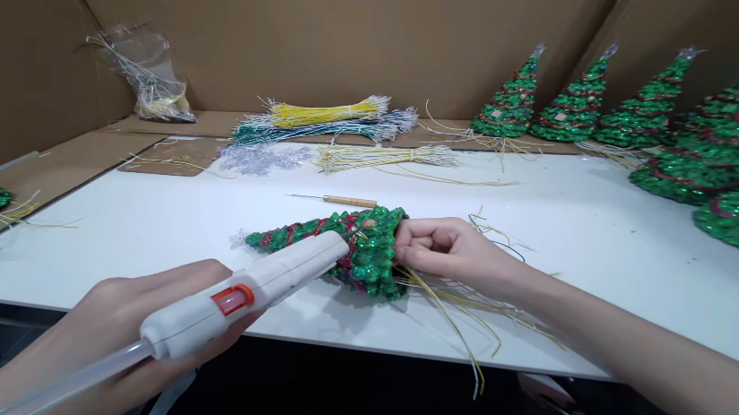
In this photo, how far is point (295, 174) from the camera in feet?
1.40

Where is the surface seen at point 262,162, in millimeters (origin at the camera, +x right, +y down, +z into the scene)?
(-178, -99, 443)

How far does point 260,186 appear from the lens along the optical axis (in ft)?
1.29

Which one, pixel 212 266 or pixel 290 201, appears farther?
pixel 290 201

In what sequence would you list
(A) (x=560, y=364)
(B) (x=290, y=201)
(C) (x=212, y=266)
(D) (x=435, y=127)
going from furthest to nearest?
1. (D) (x=435, y=127)
2. (B) (x=290, y=201)
3. (A) (x=560, y=364)
4. (C) (x=212, y=266)

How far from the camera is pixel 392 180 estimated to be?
0.42m

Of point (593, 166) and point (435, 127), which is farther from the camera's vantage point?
point (435, 127)

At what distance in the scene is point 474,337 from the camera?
0.25 meters

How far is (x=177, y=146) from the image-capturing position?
47.0 cm

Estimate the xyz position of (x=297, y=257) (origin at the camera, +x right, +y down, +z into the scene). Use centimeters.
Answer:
(-3.6, 3.3, 14.0)

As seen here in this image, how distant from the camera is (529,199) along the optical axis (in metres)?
0.41

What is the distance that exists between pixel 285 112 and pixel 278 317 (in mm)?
473

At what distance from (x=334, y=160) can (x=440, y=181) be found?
0.17 m

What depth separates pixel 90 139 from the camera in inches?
19.06

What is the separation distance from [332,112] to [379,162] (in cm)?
18.7

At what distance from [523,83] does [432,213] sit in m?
0.38

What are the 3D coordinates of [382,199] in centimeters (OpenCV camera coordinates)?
(1.6, -1.5, 37.8)

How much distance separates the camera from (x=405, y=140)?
0.53 metres

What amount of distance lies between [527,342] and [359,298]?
0.14 m

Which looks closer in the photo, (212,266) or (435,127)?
(212,266)

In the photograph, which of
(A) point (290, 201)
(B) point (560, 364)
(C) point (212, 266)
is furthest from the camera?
(A) point (290, 201)

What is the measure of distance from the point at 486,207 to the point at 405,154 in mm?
175

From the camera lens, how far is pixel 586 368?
0.790ft
